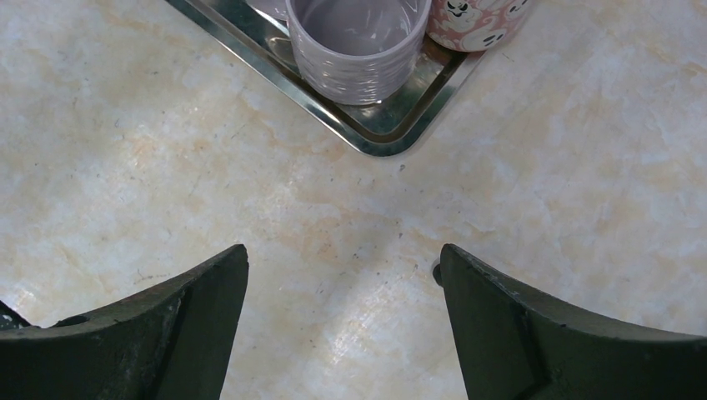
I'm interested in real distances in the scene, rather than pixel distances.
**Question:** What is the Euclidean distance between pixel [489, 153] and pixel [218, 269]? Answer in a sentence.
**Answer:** It comes to 10.1 inches.

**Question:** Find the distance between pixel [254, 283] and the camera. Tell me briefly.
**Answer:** Close to 12.0 inches.

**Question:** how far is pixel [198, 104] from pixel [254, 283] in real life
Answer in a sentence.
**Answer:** The distance is about 6.2 inches.

